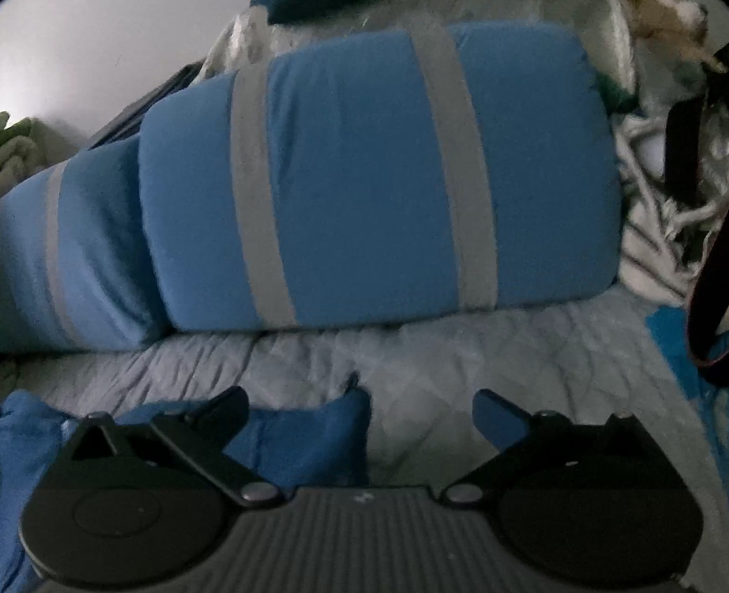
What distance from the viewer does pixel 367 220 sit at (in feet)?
1.077

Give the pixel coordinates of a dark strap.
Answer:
(707, 281)

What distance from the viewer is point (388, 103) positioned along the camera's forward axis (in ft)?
0.982

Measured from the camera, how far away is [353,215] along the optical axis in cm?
32.8

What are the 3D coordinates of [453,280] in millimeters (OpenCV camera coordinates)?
(88, -16, 338)

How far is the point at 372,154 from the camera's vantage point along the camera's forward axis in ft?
1.021

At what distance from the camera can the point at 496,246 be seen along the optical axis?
32.1cm

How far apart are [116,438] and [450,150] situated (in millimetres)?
324

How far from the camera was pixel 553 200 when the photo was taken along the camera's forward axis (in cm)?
30.0

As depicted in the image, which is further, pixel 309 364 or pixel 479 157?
pixel 309 364

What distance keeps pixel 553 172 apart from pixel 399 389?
25.5 centimetres

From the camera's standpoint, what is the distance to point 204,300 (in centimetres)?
38.7

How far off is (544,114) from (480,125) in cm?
7.1

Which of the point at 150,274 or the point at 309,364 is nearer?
the point at 309,364

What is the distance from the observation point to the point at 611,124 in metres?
0.280

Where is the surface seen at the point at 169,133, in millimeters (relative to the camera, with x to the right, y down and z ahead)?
(-239, -202, 347)

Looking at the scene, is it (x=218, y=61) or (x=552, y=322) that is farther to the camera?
(x=218, y=61)

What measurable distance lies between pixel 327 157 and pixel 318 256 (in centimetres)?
9.8
